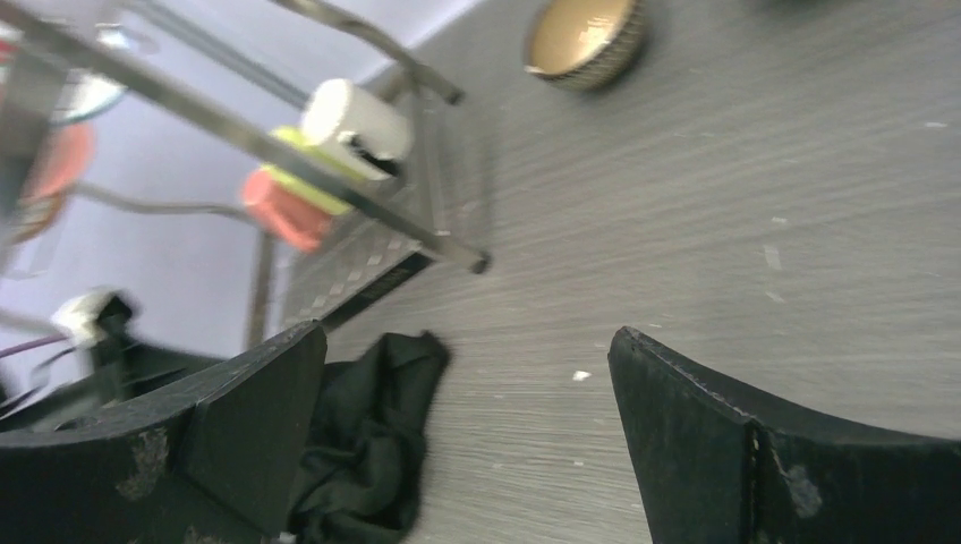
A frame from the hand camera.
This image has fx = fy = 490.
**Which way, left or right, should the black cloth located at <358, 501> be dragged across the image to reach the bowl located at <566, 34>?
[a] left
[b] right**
[b]

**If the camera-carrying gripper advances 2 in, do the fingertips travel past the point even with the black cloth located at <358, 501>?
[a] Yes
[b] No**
[a]

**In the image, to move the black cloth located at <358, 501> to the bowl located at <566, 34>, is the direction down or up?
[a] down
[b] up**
[b]

